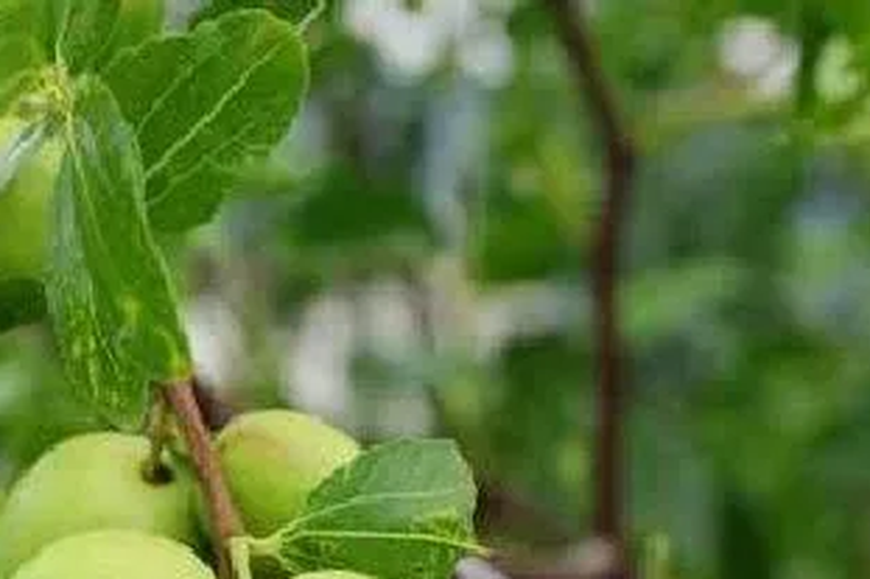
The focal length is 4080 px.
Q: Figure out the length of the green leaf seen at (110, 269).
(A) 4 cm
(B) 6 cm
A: (A) 4 cm
